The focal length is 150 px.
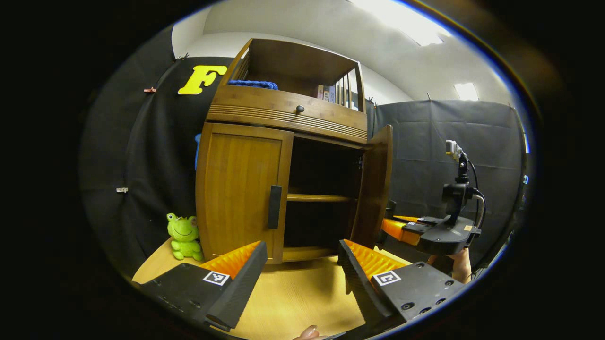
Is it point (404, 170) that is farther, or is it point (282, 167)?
point (404, 170)

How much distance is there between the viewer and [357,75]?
582mm

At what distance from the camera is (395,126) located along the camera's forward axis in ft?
3.604

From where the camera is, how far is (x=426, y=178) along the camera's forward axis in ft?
2.768

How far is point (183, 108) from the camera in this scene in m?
0.644

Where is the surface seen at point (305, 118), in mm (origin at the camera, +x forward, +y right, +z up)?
(462, 15, 197)

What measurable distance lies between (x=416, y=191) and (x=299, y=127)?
1.042 metres

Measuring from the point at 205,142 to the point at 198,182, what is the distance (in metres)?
0.136

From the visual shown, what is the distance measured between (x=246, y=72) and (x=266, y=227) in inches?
37.19

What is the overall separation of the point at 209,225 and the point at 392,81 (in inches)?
118.27

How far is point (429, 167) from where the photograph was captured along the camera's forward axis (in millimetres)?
828

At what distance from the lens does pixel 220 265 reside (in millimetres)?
83

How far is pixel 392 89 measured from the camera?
174.8 cm

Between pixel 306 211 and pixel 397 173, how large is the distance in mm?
814

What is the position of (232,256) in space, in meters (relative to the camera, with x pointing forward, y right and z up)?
(0.101, -0.059, -0.082)

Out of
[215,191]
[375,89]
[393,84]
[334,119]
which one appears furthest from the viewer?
[393,84]

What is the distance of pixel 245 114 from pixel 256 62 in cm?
59.1

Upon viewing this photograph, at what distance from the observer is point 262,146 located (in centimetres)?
43.2

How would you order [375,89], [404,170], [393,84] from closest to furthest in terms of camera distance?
[404,170] → [375,89] → [393,84]

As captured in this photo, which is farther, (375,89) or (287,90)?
(375,89)

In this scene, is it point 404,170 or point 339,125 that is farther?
point 404,170

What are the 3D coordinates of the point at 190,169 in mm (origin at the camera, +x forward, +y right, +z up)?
(717, -646, 17)

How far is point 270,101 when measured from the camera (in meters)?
0.429
